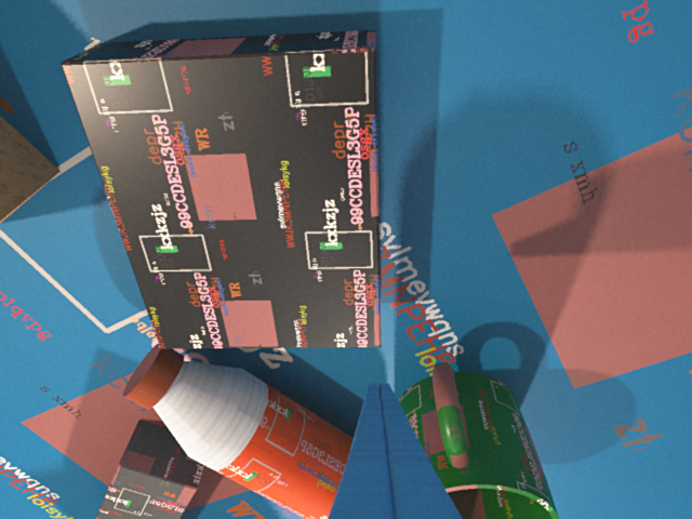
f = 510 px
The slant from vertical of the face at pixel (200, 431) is 62°.
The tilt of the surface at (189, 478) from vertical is 0°.
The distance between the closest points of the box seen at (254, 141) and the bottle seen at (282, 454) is 0.4 in.
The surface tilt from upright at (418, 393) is 5°.
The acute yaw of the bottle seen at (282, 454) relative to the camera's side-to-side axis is 43°.
